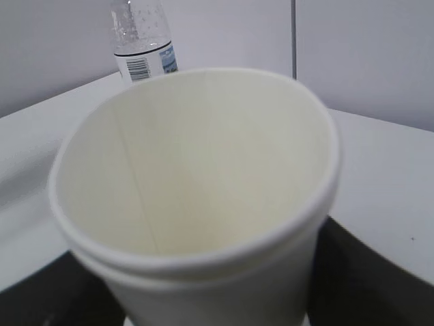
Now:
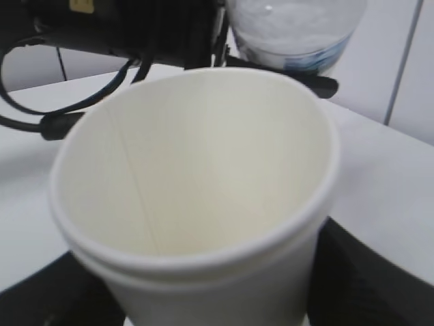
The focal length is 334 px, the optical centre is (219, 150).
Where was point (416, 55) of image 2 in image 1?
[303, 37]
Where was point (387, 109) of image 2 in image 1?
hidden
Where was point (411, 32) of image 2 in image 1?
[295, 18]
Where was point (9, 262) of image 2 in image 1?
out of view
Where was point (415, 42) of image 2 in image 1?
[300, 26]
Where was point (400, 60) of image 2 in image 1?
[292, 43]
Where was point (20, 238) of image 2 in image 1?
out of view
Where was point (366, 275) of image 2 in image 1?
on the gripper
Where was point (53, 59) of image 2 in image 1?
out of view
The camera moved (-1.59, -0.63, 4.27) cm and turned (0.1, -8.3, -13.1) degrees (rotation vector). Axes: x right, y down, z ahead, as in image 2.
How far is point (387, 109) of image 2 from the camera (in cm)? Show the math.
Match in image 1: hidden, so can't triangulate
Depth by eye: about 42.9 cm
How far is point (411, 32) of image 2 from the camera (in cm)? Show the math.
Match in image 1: (295, 18)
Lens distortion: small
Without the rotation = (295, 18) rotated by (-0.1, 8.3, 13.1) degrees = (378, 39)
Disparity in x = 378 - 411 = -33 px
Pixels from centre = 378 - 219 = 159 px
Depth = (focal length * move right - pixels from centre * move ahead) / disparity = (334 * (-1.59) - 159 * 4.27) / (-33) = (-531.06 - 678.93) / (-33) = -1209.99 / (-33) = 36.7 cm
